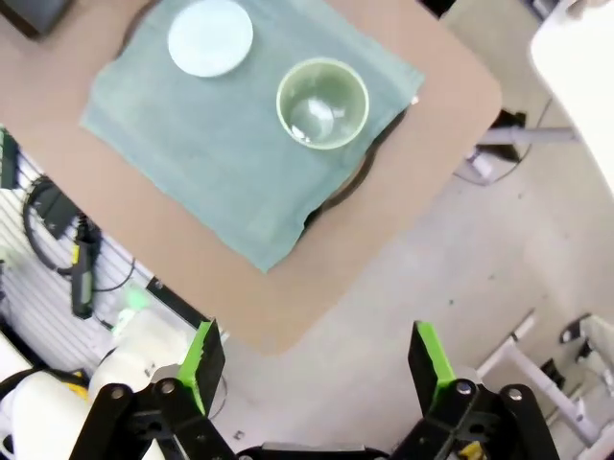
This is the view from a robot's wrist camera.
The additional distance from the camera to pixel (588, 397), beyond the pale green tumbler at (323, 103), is 54.6 inches.
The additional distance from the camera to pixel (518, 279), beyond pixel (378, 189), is 40.9 inches.
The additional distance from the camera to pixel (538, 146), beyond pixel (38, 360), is 28.0 inches.
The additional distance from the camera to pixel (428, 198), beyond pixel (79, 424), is 7.3 inches.
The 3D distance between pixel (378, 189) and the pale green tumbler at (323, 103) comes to 5.8 inches.
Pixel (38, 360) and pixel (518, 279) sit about 78.0 inches from each other.
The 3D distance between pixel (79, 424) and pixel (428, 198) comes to 23.0 inches.
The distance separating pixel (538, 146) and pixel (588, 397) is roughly 78.8 inches.
